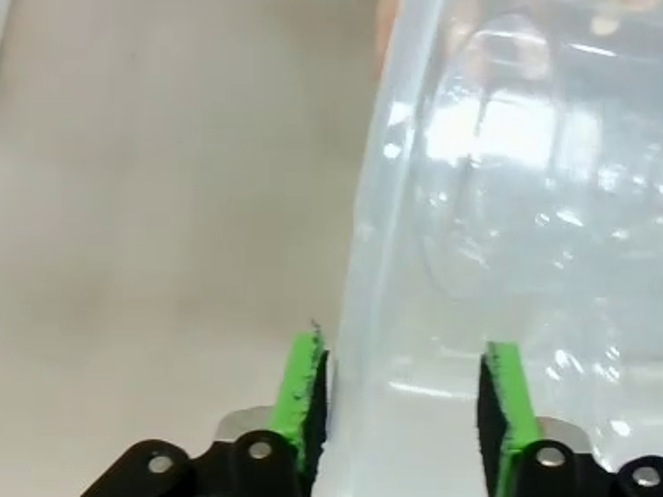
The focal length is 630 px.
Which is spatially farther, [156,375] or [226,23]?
[156,375]

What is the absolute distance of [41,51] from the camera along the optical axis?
0.300m

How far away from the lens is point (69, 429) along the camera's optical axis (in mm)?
358

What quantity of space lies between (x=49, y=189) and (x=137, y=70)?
0.263ft

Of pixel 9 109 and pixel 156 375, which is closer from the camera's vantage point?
pixel 9 109

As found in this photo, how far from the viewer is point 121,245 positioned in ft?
1.085

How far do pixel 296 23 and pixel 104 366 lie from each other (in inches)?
8.61

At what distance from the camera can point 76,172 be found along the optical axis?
0.318 meters

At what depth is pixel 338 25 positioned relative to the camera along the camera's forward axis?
0.309m

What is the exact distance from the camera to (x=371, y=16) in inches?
12.14

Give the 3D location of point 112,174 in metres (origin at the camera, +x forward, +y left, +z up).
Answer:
(0.320, 0.116, 0.038)

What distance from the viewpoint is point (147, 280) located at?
337 mm

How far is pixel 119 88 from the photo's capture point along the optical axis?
0.308 m

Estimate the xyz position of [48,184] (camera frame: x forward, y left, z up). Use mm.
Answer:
(319, 153, 33)

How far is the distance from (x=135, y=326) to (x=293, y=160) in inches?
5.04

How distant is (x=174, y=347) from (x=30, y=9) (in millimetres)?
201

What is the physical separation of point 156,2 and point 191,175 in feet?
0.301

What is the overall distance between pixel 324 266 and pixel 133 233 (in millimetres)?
105

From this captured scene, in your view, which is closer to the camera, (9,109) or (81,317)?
(9,109)

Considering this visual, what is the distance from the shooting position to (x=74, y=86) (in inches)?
12.05

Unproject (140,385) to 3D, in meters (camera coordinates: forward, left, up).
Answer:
(0.353, 0.111, -0.080)
